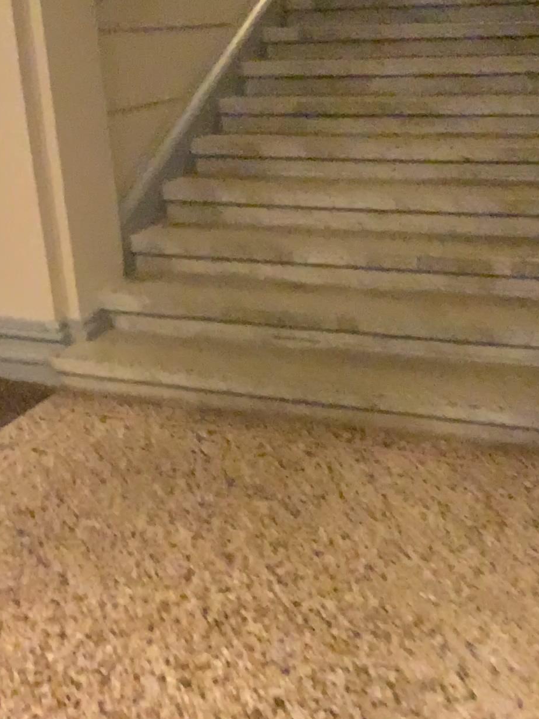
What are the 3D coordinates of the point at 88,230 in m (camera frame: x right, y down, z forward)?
(-0.72, -0.51, 3.73)

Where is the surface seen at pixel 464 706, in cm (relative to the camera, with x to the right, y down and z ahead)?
(41, 73, 192)

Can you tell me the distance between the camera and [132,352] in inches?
142

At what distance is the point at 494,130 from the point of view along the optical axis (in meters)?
4.18

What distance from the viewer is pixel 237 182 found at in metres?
4.31

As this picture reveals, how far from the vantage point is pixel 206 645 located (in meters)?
2.15

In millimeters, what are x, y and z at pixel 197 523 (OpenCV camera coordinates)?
(-208, 473, 2683)

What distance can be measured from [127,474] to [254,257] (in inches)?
51.8

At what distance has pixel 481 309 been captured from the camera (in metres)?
3.47

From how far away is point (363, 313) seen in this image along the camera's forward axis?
141 inches

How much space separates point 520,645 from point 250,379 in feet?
5.05

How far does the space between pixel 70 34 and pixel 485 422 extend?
2.08 meters

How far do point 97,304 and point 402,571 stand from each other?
1904 mm

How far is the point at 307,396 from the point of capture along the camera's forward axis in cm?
327

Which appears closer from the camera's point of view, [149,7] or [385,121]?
[149,7]

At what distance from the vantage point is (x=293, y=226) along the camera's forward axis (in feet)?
13.2

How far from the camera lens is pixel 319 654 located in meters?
2.10

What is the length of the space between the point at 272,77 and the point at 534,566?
10.8 feet

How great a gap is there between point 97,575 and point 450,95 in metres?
3.02
